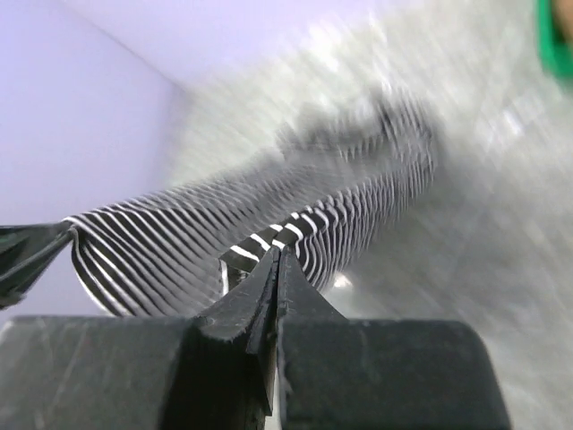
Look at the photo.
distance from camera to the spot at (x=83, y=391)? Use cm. The distance between the lens and the spot at (x=83, y=391) is 3.0cm.
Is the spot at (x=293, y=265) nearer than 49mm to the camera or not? No
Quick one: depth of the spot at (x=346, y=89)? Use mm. The spot at (x=346, y=89) lies at roughly 628mm from the camera.
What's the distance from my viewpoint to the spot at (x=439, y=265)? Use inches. Seen from the camera, the spot at (x=439, y=265) lies at a depth of 17.1in.
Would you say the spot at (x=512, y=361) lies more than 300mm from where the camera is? Yes
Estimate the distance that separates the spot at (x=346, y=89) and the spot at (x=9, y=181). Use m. distance from the spot at (x=346, y=89) to the spot at (x=9, y=181) is roughly 0.660m
